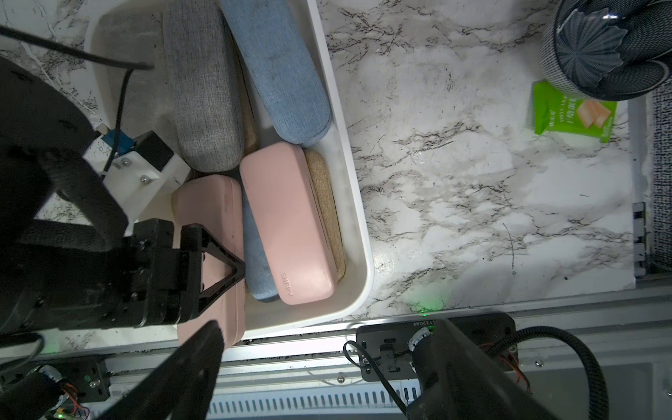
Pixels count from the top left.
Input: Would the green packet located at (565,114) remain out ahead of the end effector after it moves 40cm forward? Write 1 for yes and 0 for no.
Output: 0
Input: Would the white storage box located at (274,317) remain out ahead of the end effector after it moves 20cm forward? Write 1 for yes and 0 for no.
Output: 0
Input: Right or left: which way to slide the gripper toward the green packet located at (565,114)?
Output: Right.
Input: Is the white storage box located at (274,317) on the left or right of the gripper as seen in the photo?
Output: Left.
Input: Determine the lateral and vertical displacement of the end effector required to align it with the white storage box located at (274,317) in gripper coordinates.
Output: 6.5cm left, 14.1cm down.
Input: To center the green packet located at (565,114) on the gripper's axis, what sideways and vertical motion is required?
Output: 25.9cm right, 5.6cm up.
